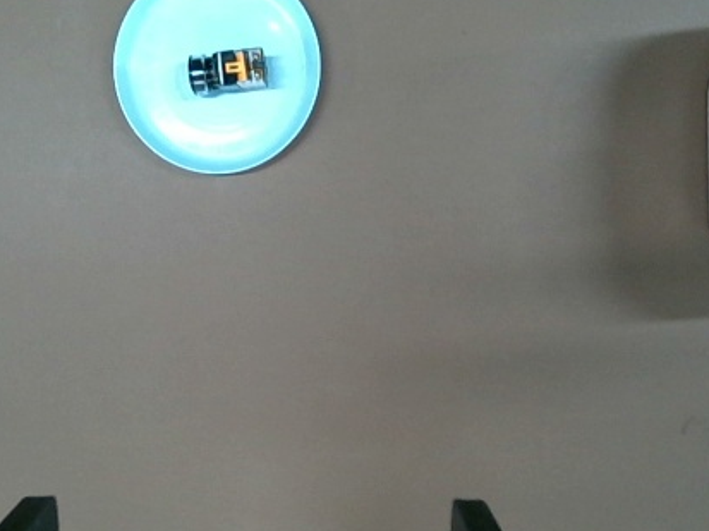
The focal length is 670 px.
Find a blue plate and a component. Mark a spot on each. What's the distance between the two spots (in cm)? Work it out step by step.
Blue plate: at (210, 6), depth: about 59.3 cm
Component: at (220, 71), depth: about 57.1 cm
Offset in the image plane: about 6.7 cm
Depth offset = 59.3 - 57.1 = 2.2 cm
Straight-line distance = sqrt(offset in the image plane^2 + depth offset^2) = sqrt(6.7^2 + 2.2^2) = 7.1 cm
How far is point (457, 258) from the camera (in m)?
0.619
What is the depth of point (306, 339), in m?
0.636
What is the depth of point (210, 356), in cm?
64.3
